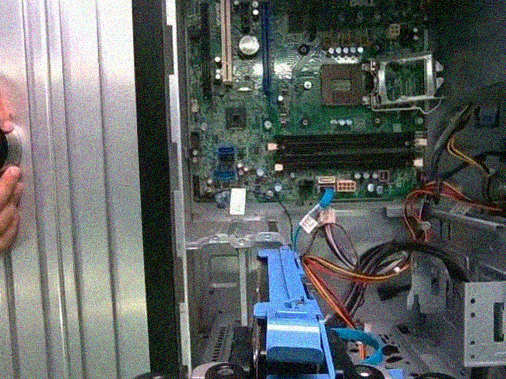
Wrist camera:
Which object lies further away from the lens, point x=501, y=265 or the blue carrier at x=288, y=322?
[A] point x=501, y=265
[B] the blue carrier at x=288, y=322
A
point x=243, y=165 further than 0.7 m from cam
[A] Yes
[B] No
B
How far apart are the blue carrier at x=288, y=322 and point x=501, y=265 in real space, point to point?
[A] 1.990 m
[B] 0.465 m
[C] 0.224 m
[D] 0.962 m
C
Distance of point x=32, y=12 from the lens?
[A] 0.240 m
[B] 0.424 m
B
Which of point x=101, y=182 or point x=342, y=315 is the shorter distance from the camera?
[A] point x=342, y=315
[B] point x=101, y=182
A
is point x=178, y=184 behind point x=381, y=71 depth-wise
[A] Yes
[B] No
B
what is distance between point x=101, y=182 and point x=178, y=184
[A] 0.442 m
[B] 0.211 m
B
